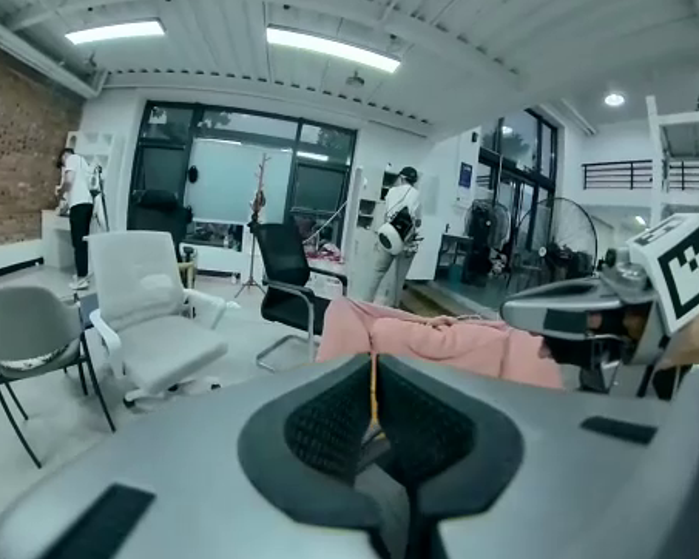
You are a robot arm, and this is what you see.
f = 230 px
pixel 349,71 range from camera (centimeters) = 220.7
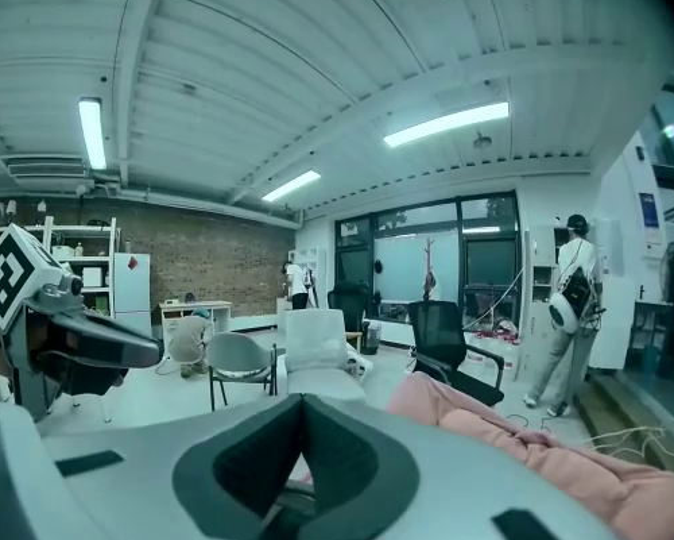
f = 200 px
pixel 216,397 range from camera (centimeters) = 149.8
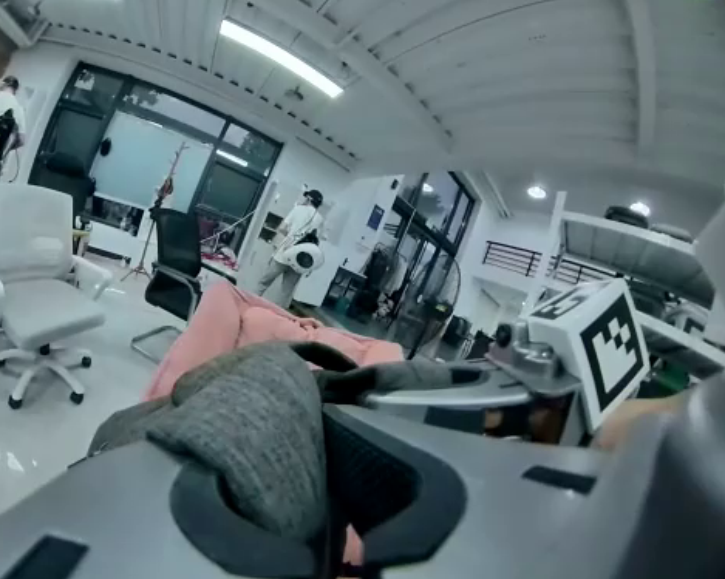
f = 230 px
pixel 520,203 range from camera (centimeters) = 661.1
